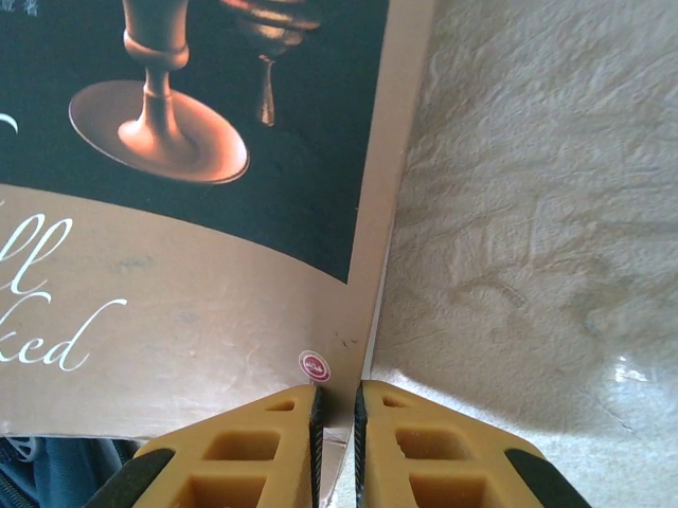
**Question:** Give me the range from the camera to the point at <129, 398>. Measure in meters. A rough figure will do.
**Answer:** ~0.11 meters

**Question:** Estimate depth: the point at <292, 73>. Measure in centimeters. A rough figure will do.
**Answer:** ~7 centimeters

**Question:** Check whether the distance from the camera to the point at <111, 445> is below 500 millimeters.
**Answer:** Yes

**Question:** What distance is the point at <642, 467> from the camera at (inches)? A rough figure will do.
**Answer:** ~3 inches

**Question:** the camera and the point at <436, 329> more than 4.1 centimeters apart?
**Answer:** Yes

